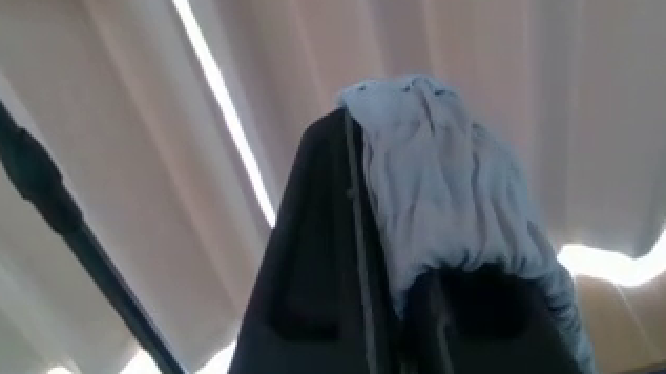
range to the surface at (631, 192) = 45.3 inches
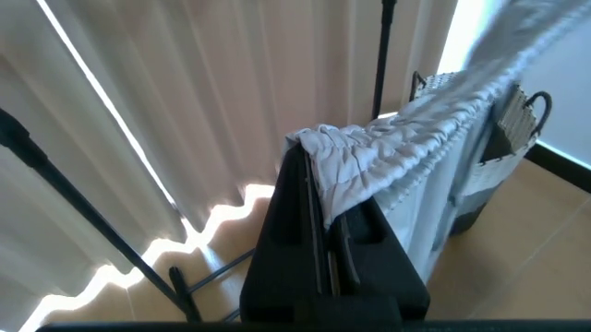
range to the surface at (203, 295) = 41.1 inches
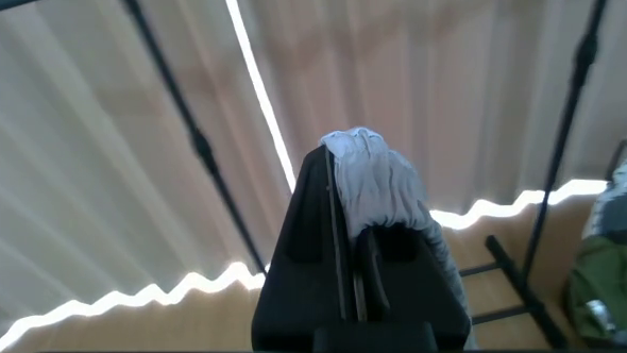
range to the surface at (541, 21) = 35.8 inches
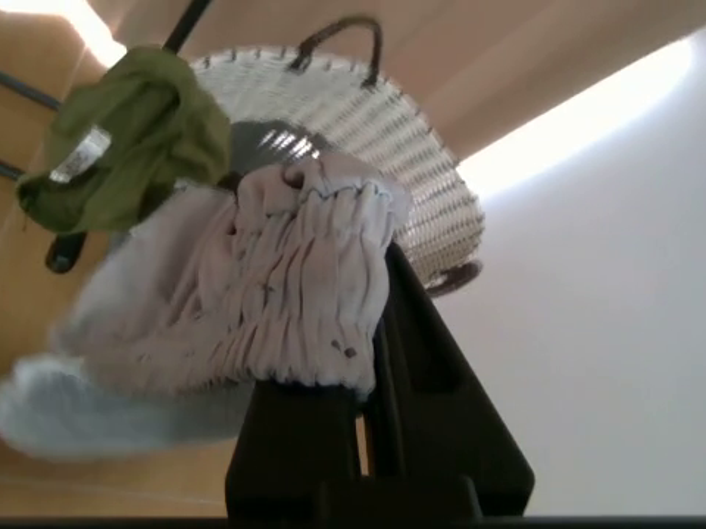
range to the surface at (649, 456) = 30.0 inches
